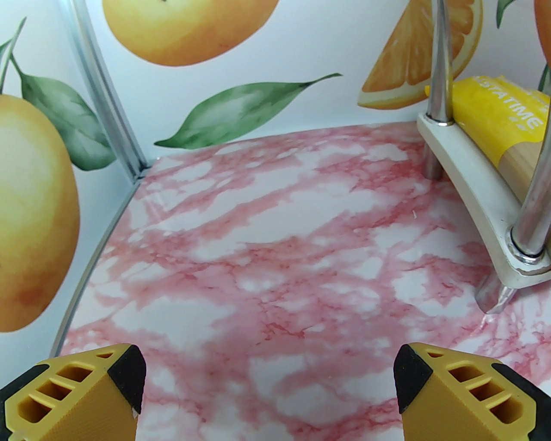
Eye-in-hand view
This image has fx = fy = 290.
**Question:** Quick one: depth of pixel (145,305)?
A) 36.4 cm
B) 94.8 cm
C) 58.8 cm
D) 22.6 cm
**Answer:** D) 22.6 cm

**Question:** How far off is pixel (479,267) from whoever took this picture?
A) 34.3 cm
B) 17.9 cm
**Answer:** B) 17.9 cm

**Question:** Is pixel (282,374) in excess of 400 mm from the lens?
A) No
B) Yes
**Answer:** A) No

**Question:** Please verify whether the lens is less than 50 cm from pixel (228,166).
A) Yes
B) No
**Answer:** A) Yes

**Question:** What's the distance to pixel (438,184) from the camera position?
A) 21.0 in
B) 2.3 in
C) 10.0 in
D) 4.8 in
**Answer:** C) 10.0 in

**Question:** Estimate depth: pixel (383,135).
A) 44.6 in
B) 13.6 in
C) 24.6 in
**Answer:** B) 13.6 in

